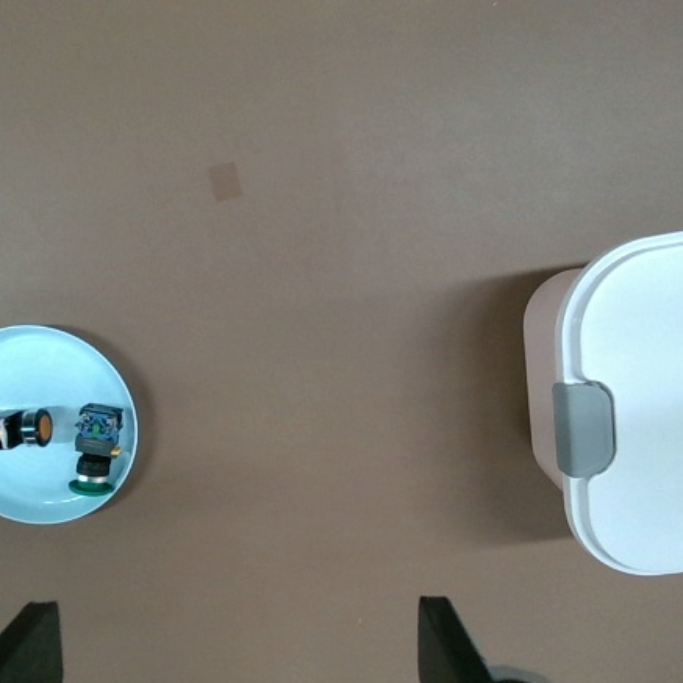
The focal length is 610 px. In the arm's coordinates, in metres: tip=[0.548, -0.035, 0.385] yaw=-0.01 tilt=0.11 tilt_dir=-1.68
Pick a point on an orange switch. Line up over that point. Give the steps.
Orange switch: pixel (7, 430)
Going straight down, the gripper lands at: (274, 366)
Gap right in the picture ~ -0.232 m
Gap up in the picture ~ -0.044 m
Picture right, in the arm's axes = (cos(yaw), sin(yaw)) = (cos(-0.01), sin(-0.01)) = (1.000, -0.010)
Picture up, in the arm's axes = (-sin(yaw), cos(yaw)) = (0.010, 1.000)
Move = gap right * picture right + gap up * picture up = -0.232 * (1.000, -0.010) + (-0.044) * (0.010, 1.000) = (-0.232, -0.042) m
New position = tip + move = (0.548, -0.035) + (-0.232, -0.042) = (0.316, -0.077) m
Distance to move = sqrt((-0.232)**2 + (-0.042)**2) = 0.236 m
Lined up already (within 0.02 m)? 0.236 >= 0.02, so no
